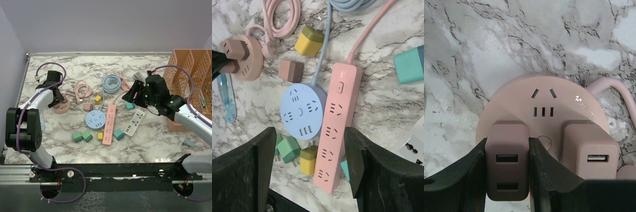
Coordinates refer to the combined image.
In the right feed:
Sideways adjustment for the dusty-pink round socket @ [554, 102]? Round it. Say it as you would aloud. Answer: three centimetres right
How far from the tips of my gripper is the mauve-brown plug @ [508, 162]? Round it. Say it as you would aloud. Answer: three centimetres
